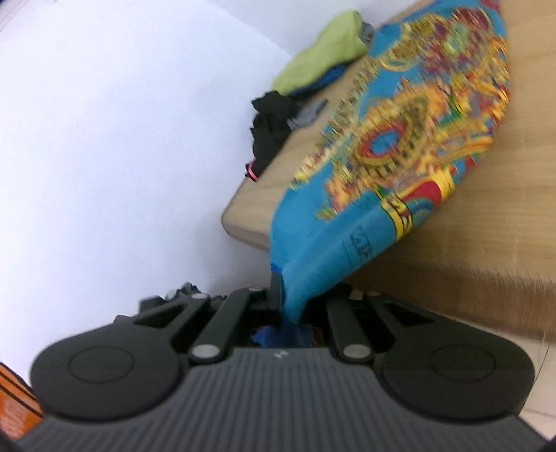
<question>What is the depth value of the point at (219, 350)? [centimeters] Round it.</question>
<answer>Approx. 6 centimetres</answer>
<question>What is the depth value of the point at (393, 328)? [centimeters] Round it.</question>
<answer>Approx. 7 centimetres</answer>
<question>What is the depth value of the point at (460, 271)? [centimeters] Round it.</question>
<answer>Approx. 16 centimetres</answer>
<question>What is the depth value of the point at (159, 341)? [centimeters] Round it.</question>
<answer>Approx. 6 centimetres</answer>
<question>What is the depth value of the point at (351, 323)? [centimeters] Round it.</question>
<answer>Approx. 8 centimetres</answer>
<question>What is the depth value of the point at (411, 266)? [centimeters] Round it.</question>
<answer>Approx. 20 centimetres</answer>
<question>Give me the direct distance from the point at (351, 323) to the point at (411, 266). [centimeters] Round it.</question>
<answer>Approx. 15 centimetres</answer>
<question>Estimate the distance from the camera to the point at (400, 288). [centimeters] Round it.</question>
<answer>Approx. 21 centimetres</answer>
